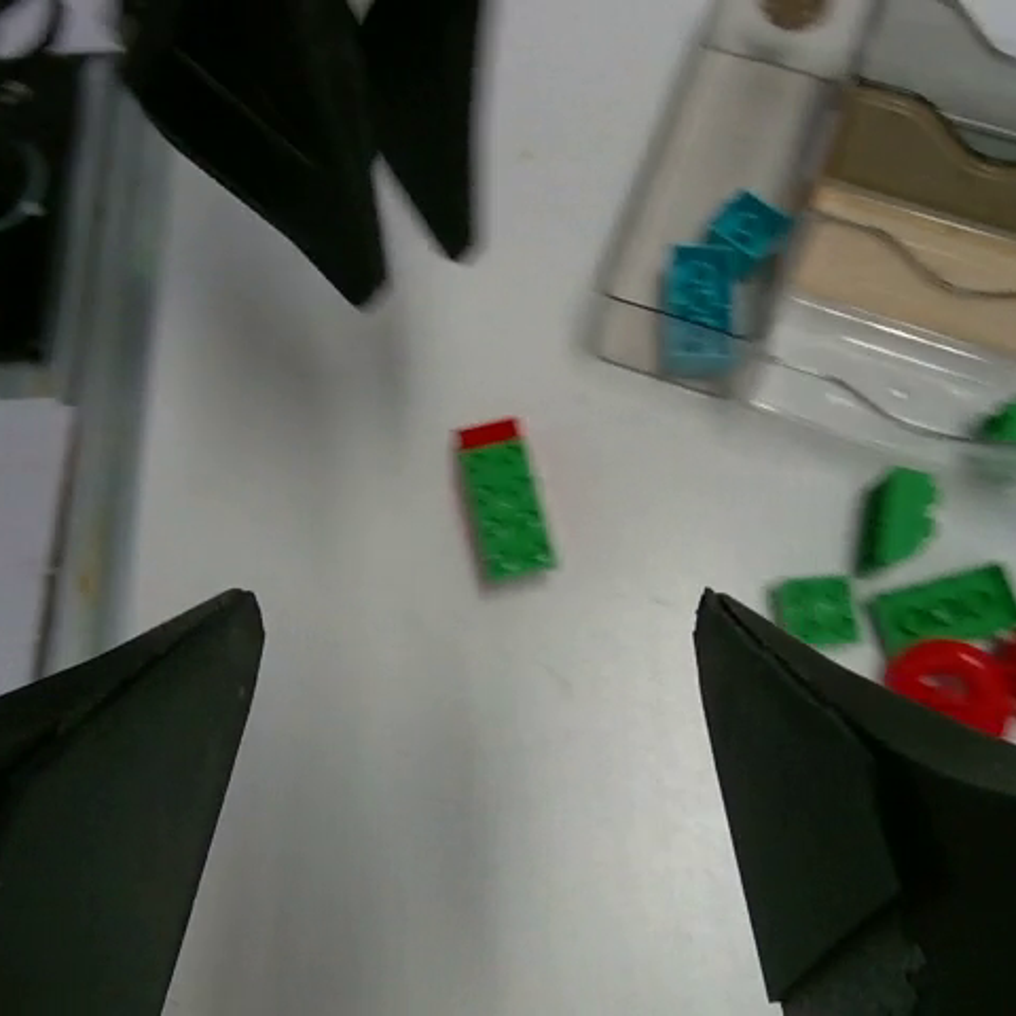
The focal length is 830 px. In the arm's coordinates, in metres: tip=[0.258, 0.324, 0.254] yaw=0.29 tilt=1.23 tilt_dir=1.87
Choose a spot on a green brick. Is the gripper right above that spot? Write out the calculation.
Green brick: at (500, 498)
Where the gripper would land: (505, 737)
Offset right in the image ~ -0.004 m
Offset up in the image ~ 0.103 m
Image right, in the arm's axes = (cos(yaw), sin(yaw)) = (cos(0.29), sin(0.29)) = (0.958, 0.286)
Image up, in the arm's axes = (-sin(yaw), cos(yaw)) = (-0.286, 0.958)
Move = offset right * image right + offset up * image up = -0.004 * (0.958, 0.286) + 0.103 * (-0.286, 0.958) = (-0.033, 0.098) m
Goal = tip + move = (0.258, 0.324) + (-0.033, 0.098) = (0.225, 0.422) m
Length of the move = sqrt((-0.033)**2 + 0.098**2) = 0.103 m
Lined up (within 0.02 m)? 0.103 >= 0.02, so no
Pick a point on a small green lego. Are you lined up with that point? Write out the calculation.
Small green lego: at (896, 519)
Where the gripper would land: (505, 737)
Offset right in the image ~ 0.175 m
Offset up in the image ~ 0.093 m
Image right, in the arm's axes = (cos(yaw), sin(yaw)) = (cos(0.29), sin(0.29)) = (0.958, 0.286)
Image up, in the arm's axes = (-sin(yaw), cos(yaw)) = (-0.286, 0.958)
Move = offset right * image right + offset up * image up = 0.175 * (0.958, 0.286) + 0.093 * (-0.286, 0.958) = (0.141, 0.139) m
Goal = tip + move = (0.258, 0.324) + (0.141, 0.139) = (0.399, 0.463) m
Length of the move = sqrt(0.141**2 + 0.139**2) = 0.198 m
Lined up (within 0.02 m)? 0.198 >= 0.02, so no
